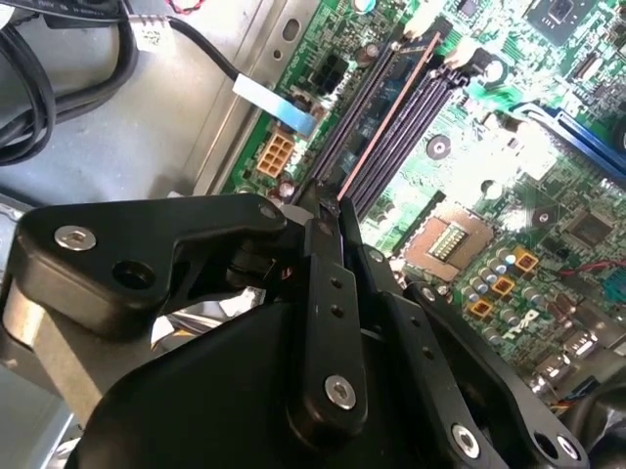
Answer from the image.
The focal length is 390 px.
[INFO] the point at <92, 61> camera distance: 0.17 m
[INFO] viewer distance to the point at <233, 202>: 0.11 m
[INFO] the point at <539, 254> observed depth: 0.22 m
